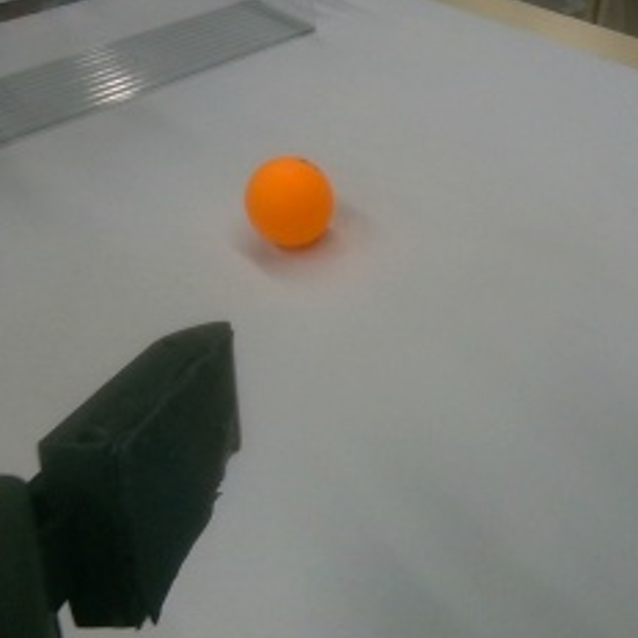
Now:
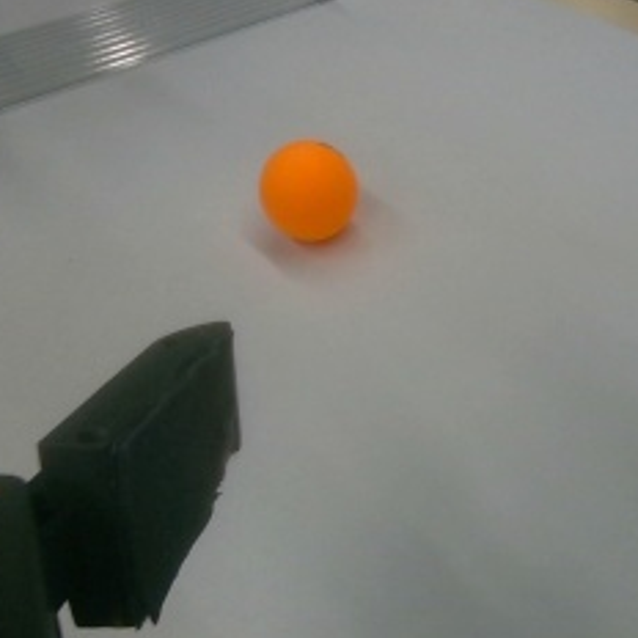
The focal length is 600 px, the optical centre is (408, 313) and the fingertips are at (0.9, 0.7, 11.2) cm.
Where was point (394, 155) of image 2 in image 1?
[370, 170]
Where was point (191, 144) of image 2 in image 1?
[183, 166]
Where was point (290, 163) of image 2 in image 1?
[272, 177]
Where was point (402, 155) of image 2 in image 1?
[378, 170]
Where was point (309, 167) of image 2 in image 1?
[290, 181]
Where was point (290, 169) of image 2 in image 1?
[272, 182]
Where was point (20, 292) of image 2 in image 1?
[30, 299]
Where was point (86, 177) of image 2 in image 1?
[89, 197]
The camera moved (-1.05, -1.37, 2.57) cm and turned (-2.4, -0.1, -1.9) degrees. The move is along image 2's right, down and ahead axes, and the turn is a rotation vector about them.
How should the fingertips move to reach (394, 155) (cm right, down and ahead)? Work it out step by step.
Same point in image 1: (370, 170)
Lens distortion: small
With the camera's turn undone = (370, 170) rotated by (2.4, 0.1, 1.9) degrees = (376, 142)
Shift in x = 376 - 394 = -18 px
Pixels from centre = 376 - 408 = -32 px
Depth = (focal length × move right - pixels from centre × move ahead) / shift = (600 × (-1.05) - (-32) × 2.57) / (-18) = (-630 - (-82.24)) / (-18) = -547.76 / (-18) = 30.4 cm
Right of the camera = (x - centre x) × depth / focal length = (394 - 408) × 30.4 / 600 = -0.7 cm
Down from the camera = (y - centre y) × depth / focal length = (155 - 313) × 30.4 / 600 = -8.0 cm
From the fingertips = (right, down, depth) - fingertips = (-0.7, -8.0, 30.4) - (0.9, 0.7, 11.2) = (-1.6, -8.7, 19.2) cm
Between the fingers? no
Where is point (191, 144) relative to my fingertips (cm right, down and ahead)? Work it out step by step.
Same point in image 1: (183, 166)
Lens distortion: small
With the camera's turn undone = (183, 166) rotated by (2.4, 0.1, 1.9) degrees = (187, 132)
Shift in y = 132 - 144 = -12 px
Pixels from centre = 132 - 313 = -181 px
Depth = (focal length × move down - pixels from centre × move ahead) / shift = (600 × (-1.37) - (-181) × 2.57) / (-12) = (-822 - (-465.17)) / (-12) = -356.83 / (-12) = 29.7 cm
Right of the camera = (x - centre x) × depth / focal length = (191 - 408) × 29.7 / 600 = -10.7 cm
Down from the camera = (y - centre y) × depth / focal length = (144 - 313) × 29.7 / 600 = -8.4 cm
From the fingertips = (right, down, depth) - fingertips = (-10.7, -8.4, 29.7) - (0.9, 0.7, 11.2) = (-11.6, -9.1, 18.5) cm
Between the fingers? no
